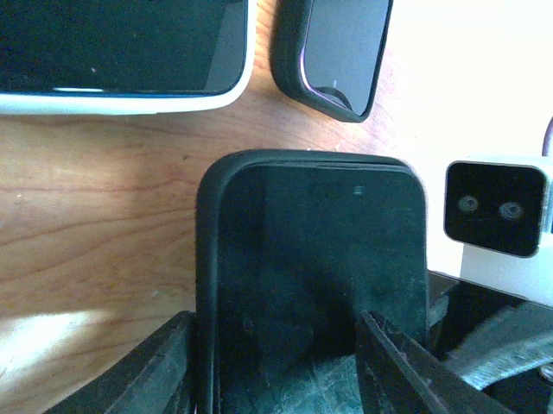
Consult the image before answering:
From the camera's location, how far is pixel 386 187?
106mm

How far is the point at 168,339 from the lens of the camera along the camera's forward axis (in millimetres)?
74

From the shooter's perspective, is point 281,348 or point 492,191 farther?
point 492,191

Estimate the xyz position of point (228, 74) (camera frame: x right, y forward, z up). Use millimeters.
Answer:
(-12, 87, 35)

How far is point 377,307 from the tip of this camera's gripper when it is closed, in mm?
34

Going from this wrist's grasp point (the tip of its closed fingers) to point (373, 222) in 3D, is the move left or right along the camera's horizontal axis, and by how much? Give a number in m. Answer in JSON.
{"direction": "right", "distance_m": 0.030}

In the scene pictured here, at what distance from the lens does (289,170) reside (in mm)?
88

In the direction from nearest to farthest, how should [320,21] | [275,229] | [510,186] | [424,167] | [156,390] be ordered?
[156,390] < [275,229] < [320,21] < [510,186] < [424,167]

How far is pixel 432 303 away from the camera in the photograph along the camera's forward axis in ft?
0.483

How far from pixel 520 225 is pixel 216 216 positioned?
0.466 ft

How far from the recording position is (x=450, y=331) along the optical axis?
0.518 feet

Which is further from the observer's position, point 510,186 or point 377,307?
point 510,186

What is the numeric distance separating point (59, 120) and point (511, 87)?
2.727 ft

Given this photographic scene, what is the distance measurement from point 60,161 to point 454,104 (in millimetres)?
474

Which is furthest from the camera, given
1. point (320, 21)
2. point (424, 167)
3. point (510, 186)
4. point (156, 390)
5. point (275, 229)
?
point (424, 167)

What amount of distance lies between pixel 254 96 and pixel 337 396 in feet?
0.327

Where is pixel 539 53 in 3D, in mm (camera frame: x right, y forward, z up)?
(519, 654, 303)

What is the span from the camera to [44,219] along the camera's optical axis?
0.070 metres

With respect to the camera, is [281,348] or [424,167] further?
[424,167]

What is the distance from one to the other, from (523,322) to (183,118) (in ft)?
0.460

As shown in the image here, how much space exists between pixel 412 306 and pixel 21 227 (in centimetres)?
11.4

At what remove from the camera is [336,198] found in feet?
0.319

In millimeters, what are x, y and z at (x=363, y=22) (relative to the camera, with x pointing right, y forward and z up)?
(39, 144, 80)

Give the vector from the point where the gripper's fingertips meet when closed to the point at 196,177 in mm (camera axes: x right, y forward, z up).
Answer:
(-25, 7, 44)

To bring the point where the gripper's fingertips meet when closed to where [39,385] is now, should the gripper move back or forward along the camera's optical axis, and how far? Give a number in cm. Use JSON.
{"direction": "back", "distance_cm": 1.9}

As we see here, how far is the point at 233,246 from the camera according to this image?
8.2cm

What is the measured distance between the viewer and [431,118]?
340 mm
